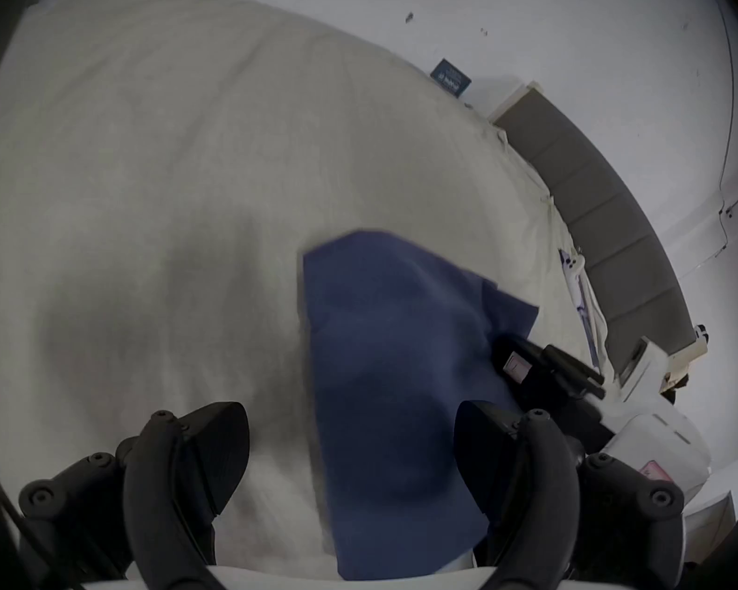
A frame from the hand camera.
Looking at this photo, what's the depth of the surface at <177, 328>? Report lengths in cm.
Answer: 10.1 cm
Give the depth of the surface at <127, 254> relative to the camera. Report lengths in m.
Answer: 0.093 m
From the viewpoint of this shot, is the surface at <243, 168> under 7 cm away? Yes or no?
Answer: no
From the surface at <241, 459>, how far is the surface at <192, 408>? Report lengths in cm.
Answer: 3.2 cm
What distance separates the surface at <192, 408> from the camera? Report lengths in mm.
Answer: 93 mm
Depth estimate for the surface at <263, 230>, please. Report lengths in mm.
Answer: 146 mm
